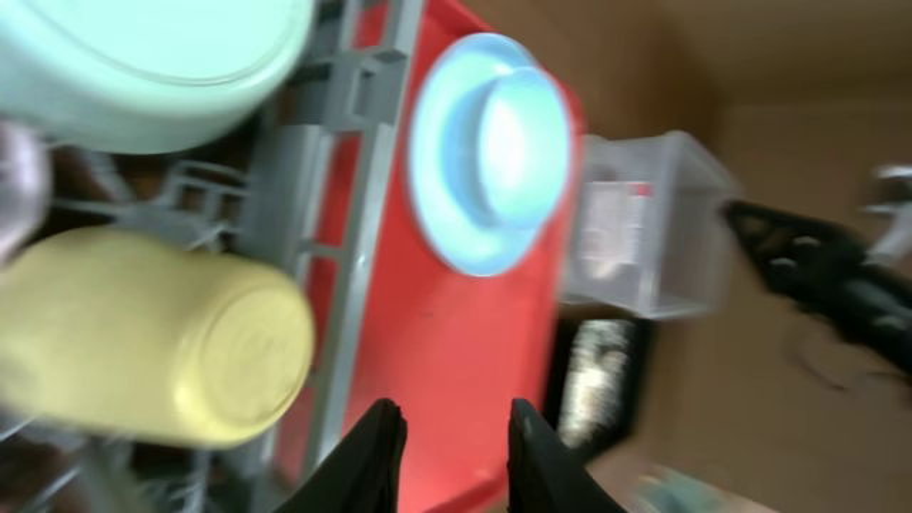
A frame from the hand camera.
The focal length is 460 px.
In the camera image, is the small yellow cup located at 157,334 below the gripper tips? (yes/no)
No

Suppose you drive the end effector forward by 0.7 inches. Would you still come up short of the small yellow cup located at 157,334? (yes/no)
Yes

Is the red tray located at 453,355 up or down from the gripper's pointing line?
Down

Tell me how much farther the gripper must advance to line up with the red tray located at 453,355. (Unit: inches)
Approx. 9.7 inches

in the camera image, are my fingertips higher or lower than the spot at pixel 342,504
Higher

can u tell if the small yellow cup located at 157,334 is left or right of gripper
Left

